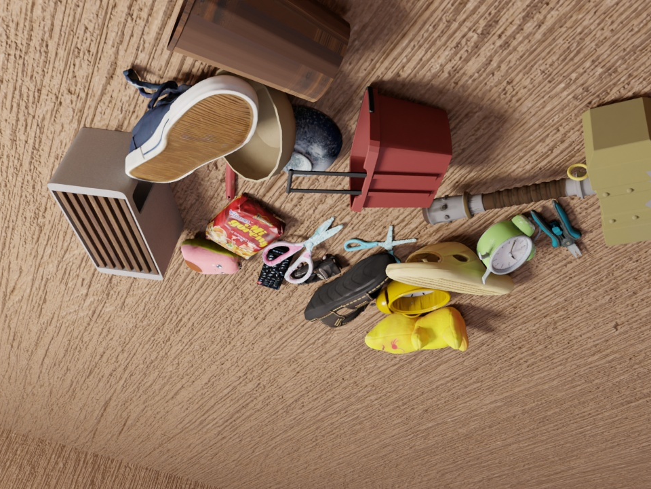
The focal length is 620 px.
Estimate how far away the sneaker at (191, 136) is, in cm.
80.6
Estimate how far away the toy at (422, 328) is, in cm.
122.7
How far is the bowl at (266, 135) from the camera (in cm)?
81.7
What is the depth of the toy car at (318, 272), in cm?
114.0
